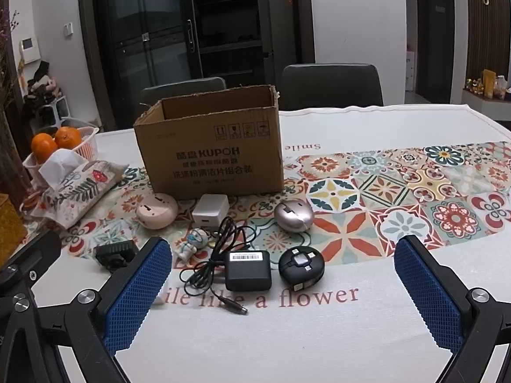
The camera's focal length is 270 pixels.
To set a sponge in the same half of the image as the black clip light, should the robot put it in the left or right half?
left
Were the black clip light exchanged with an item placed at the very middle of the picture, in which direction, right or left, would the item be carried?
left
